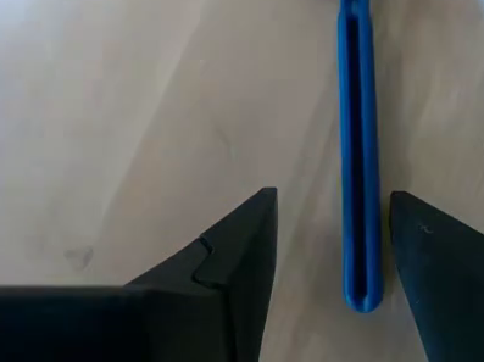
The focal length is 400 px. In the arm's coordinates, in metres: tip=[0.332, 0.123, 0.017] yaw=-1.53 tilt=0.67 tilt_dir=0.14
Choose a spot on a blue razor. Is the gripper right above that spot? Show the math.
Blue razor: pixel (352, 132)
Spot straight below the gripper: (336, 214)
Error right in the image ≈ 0.006 m
Error up in the image ≈ 0.023 m
Image right, in the arm's axes = (cos(yaw), sin(yaw)) = (cos(-1.53), sin(-1.53)) = (0.041, -0.999)
Image up, in the arm's axes = (-sin(yaw), cos(yaw)) = (0.999, 0.041)
Move = error right * image right + error up * image up = 0.006 * (0.041, -0.999) + 0.023 * (0.999, 0.041) = (0.023, -0.005) m
Goal = tip + move = (0.332, 0.123) + (0.023, -0.005) = (0.355, 0.118) m
Length of the move = sqrt(0.023^2 + (-0.005)^2) = 0.024 m
Lined up (within 0.02 m)? 0.024 >= 0.02, so no
